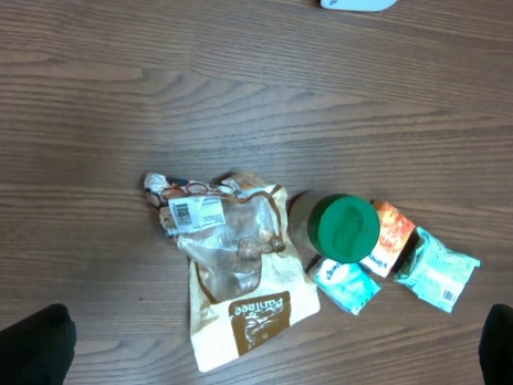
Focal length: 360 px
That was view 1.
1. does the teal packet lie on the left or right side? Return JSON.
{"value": "right"}
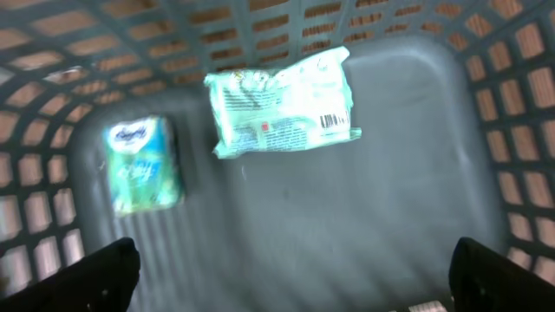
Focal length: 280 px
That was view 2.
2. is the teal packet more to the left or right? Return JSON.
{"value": "left"}
